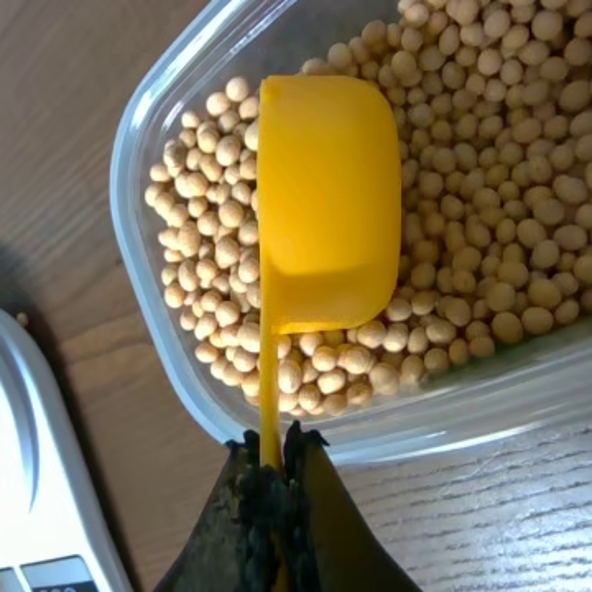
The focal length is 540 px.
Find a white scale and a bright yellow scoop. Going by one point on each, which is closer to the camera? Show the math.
White scale: at (30, 540), depth ≈ 29.8 cm
Bright yellow scoop: at (329, 158), depth ≈ 11.1 cm
Comparison: 11.1 < 29.8
Closer: bright yellow scoop
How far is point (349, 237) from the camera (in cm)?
11.1
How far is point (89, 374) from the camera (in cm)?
29.0
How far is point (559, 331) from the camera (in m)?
0.117
